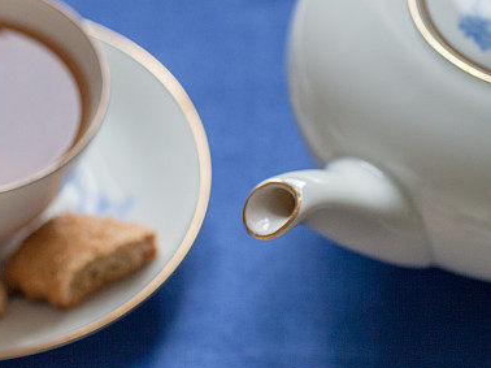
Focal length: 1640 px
### I'm trying to figure out if the teapot spout or the spot at column 216, row 56 is closer to the camera. Which?
A) the teapot spout B) the spot at column 216, row 56
A

### I'm trying to figure out if the spot at column 339, row 43 or the spot at column 216, row 229 is closer to the camera. Which?
A) the spot at column 216, row 229 B) the spot at column 339, row 43
B

### How much distance separates the camera from the spot at column 237, row 336?
A) 1224 mm B) 159 mm C) 315 mm D) 621 mm
D

### Based on this photo, what's the distance between the spot at column 339, row 43 and the teapot spout at column 342, row 210?
A) 60 mm B) 114 mm
A

### What is the Euclidean distance between the spot at column 237, row 336 and the spot at column 216, row 229?
A) 14 mm B) 7 mm C) 26 mm D) 49 mm
D

